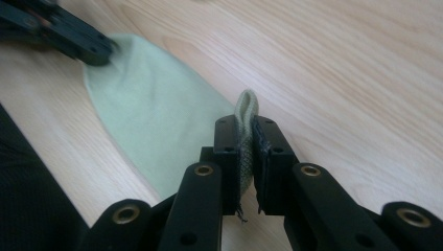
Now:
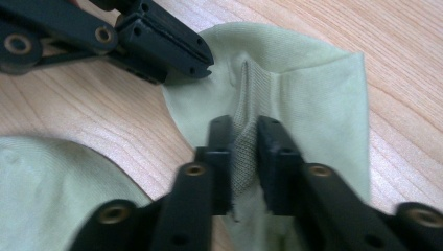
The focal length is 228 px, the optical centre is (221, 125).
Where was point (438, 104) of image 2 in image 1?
[406, 15]
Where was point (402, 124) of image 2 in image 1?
[381, 28]
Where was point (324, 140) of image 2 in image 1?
[325, 35]
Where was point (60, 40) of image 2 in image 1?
on the gripper
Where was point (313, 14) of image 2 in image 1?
out of view
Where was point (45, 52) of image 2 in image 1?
on the gripper
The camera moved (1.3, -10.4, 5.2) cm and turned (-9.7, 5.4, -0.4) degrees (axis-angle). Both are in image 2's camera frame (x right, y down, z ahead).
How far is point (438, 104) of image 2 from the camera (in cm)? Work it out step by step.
In image 1: (406, 15)
Lens distortion: small
Corrected for the turn = (406, 15) rotated by (9.7, -5.4, 0.4) degrees = (390, -26)
Shift in y = -26 - 104 = -130 px
Pixels from centre = -26 - 125 = -151 px
Depth = (focal length * move down - pixels from centre * move ahead) / shift = (228 * (-10.4) - (-151) * 5.2) / (-130) = (-2371.2 - (-785.2)) / (-130) = -1586 / (-130) = 12.2 cm
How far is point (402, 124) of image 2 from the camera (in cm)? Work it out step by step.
In image 1: (381, 28)
Lens distortion: small
Corrected for the turn = (381, 28) rotated by (9.7, -5.4, 0.4) degrees = (364, -13)
Shift in y = -13 - 124 = -137 px
Pixels from centre = -13 - 125 = -138 px
Depth = (focal length * move down - pixels from centre * move ahead) / shift = (228 * (-10.4) - (-138) * 5.2) / (-137) = (-2371.2 - (-717.6)) / (-137) = -1653.6 / (-137) = 12.1 cm
